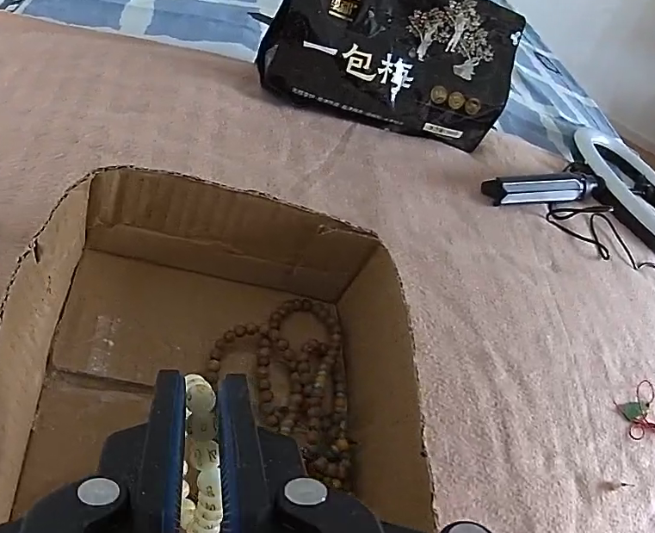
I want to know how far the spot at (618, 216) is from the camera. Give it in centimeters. 59.6 cm
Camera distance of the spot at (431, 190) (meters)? 0.458 m
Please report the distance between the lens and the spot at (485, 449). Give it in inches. 11.9 in
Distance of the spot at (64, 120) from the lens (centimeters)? 34.1 cm
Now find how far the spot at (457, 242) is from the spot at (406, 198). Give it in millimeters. 55 mm
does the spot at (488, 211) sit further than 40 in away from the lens no
